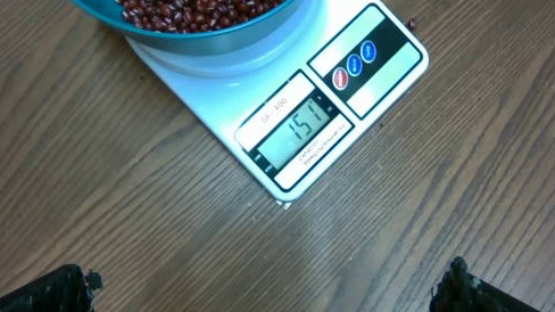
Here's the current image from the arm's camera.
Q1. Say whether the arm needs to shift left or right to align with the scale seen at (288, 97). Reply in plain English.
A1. The lateral correction needed for the scale seen at (288, 97) is to the right.

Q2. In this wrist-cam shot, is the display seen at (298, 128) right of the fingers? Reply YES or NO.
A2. YES

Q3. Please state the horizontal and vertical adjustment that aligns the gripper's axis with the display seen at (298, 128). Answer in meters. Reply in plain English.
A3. Aligning the claw with the display seen at (298, 128) in the gripper frame takes 0.021 m to the right and 0.022 m down.

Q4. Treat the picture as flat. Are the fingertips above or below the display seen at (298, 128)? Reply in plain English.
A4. The fingertips appear below the display seen at (298, 128) in the picture.

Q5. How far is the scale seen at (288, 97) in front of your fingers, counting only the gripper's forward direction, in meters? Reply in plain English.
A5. Ignoring sideways offset, the scale seen at (288, 97) is ahead of the fingertips along the tool axis by 0.176 m.

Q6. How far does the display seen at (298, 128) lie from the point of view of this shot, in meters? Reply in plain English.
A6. The camera sees the display seen at (298, 128) at a depth of 0.254 m.

